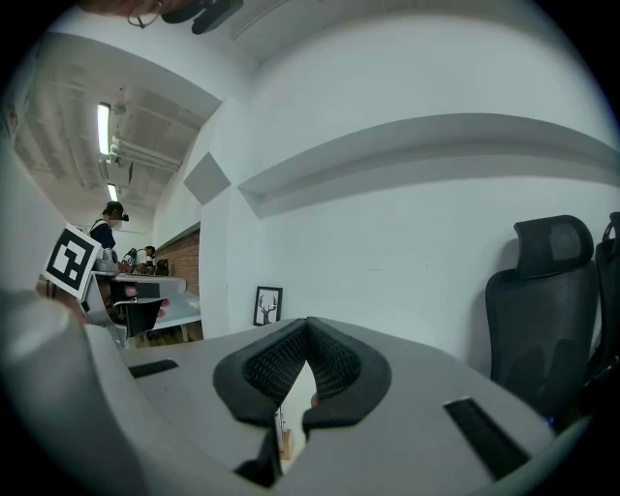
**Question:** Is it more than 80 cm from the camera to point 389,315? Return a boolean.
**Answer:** false

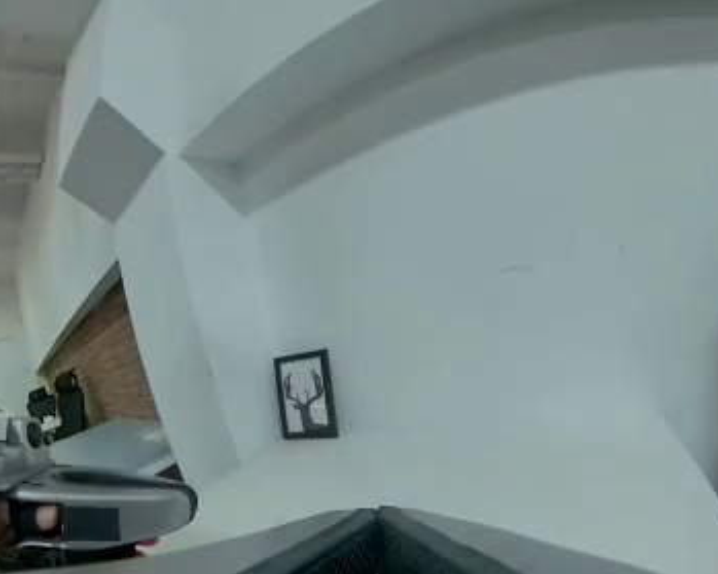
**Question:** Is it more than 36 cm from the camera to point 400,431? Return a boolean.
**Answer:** true

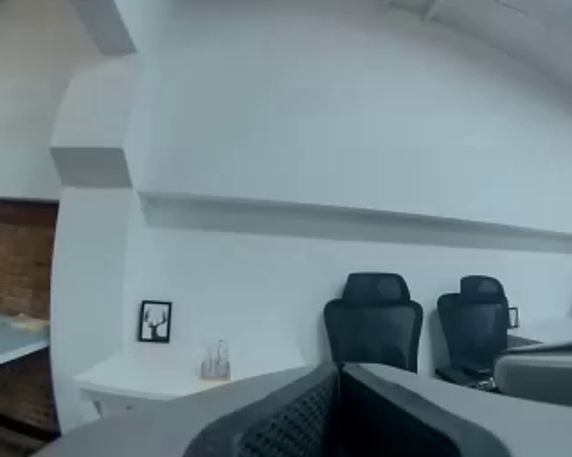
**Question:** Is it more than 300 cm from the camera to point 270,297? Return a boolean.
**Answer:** false

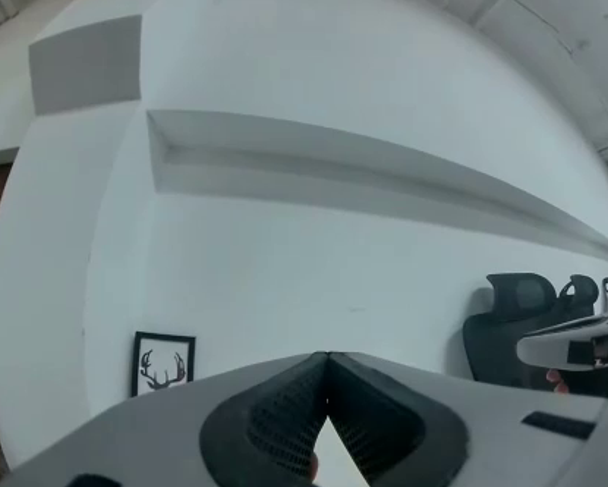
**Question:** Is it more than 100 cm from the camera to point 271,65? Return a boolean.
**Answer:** false

